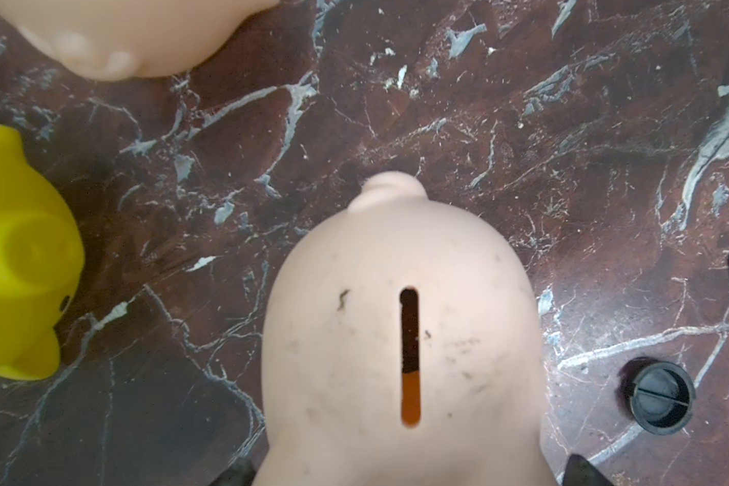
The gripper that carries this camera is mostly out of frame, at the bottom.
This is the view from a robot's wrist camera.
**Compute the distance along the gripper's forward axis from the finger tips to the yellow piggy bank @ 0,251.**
2.0 inches

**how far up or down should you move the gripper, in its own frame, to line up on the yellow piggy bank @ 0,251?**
1.6 inches up

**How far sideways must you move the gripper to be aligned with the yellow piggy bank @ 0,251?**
5.7 inches to the left

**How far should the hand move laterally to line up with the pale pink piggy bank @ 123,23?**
4.1 inches to the left

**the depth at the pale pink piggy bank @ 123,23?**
5.0 inches

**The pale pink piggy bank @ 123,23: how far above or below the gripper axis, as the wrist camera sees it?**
4.3 inches up

